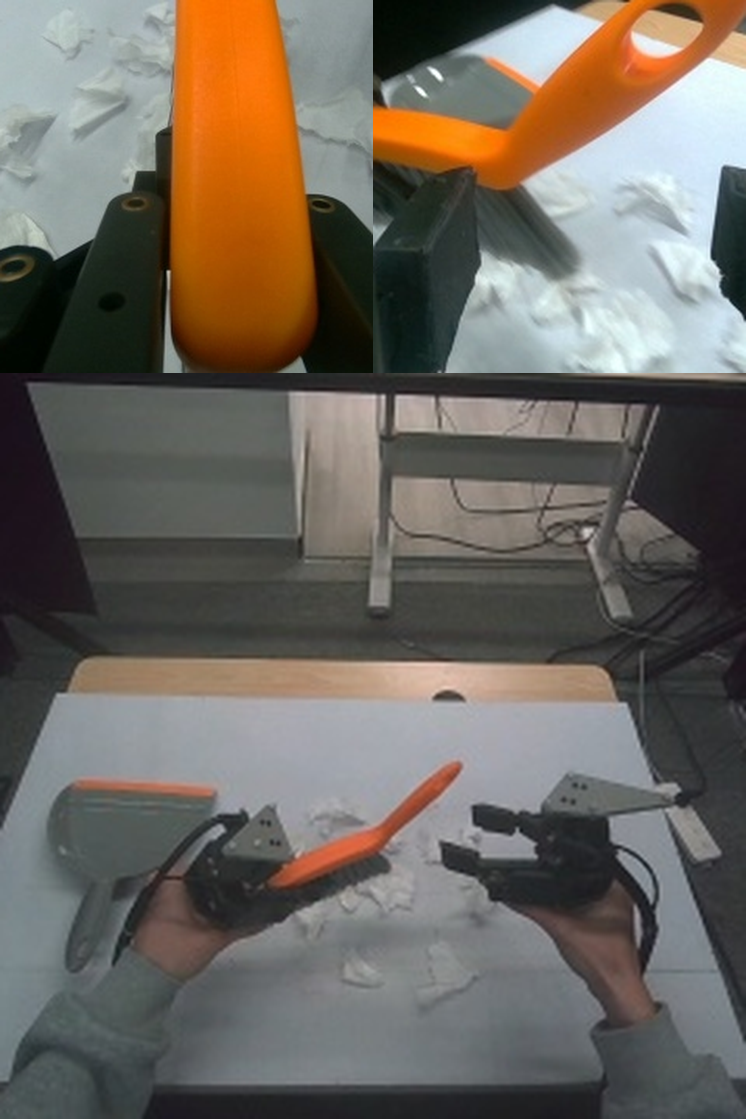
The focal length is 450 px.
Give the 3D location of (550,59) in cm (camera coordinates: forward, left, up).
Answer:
(54.3, 1.0, 15.4)

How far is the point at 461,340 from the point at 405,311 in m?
0.230

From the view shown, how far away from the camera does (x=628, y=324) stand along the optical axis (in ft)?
0.841

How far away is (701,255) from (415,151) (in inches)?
7.68

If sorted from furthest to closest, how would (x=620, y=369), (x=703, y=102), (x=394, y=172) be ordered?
(x=703, y=102) > (x=620, y=369) > (x=394, y=172)

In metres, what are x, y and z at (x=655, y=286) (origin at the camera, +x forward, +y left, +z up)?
(0.287, -0.060, -0.063)

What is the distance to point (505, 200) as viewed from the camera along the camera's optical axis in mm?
360

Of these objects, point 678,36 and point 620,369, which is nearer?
point 620,369

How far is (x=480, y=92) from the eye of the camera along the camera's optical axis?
20.09 inches

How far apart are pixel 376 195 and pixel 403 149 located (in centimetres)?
4.0

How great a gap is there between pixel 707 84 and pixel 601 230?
0.678ft

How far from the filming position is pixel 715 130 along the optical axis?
38.8 centimetres

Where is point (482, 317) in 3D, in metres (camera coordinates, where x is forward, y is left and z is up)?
(0.294, 0.050, -0.085)

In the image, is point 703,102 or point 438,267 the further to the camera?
point 703,102

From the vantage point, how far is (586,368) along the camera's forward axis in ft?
0.838

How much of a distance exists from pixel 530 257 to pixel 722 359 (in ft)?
0.456

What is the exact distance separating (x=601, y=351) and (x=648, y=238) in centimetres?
9.2

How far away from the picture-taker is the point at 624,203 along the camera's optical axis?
344mm

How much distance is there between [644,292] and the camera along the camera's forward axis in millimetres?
285

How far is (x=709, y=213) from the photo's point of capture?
322mm

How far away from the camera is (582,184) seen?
0.370m

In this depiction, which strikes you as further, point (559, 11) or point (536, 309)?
point (559, 11)

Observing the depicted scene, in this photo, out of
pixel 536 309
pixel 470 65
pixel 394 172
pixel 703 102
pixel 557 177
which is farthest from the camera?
pixel 470 65
